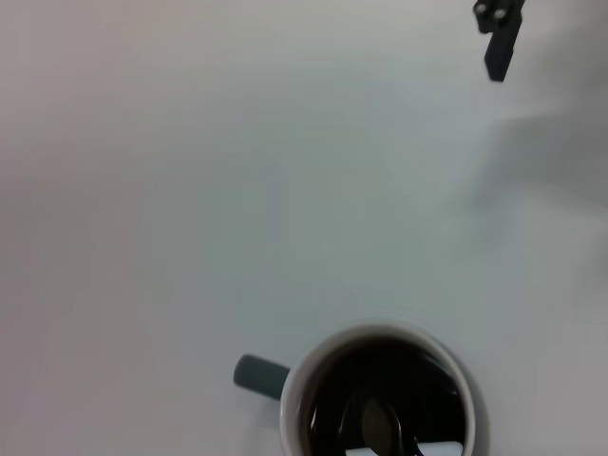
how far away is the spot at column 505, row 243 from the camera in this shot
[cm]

33.5 cm

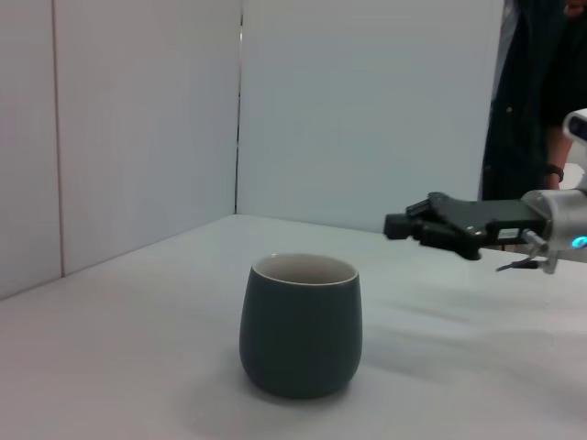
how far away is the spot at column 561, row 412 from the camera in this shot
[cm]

40.6 cm

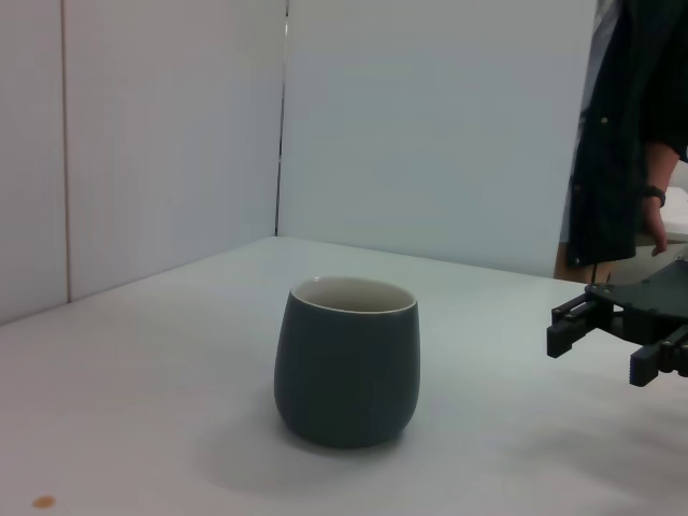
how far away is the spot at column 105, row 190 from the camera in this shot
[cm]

63.2 cm

